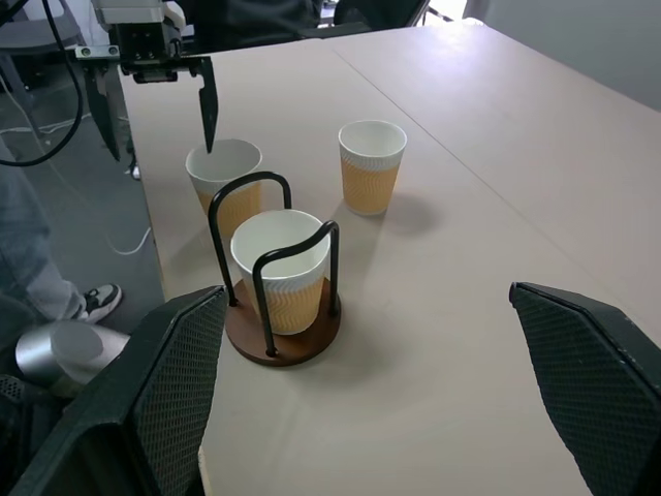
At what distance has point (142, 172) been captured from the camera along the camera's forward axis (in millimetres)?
514

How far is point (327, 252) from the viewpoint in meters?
0.293

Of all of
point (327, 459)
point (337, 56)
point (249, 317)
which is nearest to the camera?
point (327, 459)

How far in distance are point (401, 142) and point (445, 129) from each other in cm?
21.5

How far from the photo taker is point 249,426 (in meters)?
0.302

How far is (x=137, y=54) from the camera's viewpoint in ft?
1.067

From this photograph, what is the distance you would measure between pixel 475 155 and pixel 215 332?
53.3 centimetres

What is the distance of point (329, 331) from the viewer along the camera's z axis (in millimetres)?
351

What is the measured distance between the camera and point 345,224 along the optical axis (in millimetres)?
450

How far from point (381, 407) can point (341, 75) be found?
1.939 ft

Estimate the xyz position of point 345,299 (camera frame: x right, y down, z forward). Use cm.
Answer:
(2.1, 4.2, 38.1)

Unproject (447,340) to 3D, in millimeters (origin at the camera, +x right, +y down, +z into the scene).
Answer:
(107, 75, 354)

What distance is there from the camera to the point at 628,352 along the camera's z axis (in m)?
0.066

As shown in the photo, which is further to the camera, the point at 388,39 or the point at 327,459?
the point at 388,39

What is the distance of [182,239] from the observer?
0.433 meters

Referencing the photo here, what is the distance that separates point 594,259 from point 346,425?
31.3 centimetres

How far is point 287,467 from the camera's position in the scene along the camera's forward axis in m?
0.283

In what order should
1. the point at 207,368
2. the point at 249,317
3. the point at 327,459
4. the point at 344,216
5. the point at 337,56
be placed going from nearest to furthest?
the point at 207,368 < the point at 327,459 < the point at 249,317 < the point at 344,216 < the point at 337,56

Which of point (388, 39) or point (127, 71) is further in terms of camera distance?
point (388, 39)

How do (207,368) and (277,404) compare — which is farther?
(277,404)

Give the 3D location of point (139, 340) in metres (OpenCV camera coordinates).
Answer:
(-0.032, 0.015, 0.073)

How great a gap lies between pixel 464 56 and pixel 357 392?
2.412 feet

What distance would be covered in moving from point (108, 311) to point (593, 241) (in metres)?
1.364
